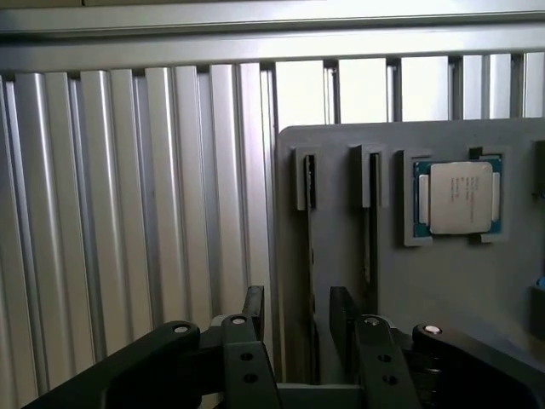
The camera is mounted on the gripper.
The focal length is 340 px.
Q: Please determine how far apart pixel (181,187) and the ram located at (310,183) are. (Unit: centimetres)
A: The distance is about 8.4 cm.
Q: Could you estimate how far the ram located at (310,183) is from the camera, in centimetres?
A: I'd estimate 18.9 cm.
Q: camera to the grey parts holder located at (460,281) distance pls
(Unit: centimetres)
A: It's about 21.5 cm away.
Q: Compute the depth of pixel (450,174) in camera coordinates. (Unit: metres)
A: It's about 0.195 m away.
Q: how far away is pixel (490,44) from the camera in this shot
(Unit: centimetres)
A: Roughly 21.1 cm.
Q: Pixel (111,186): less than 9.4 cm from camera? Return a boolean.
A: False
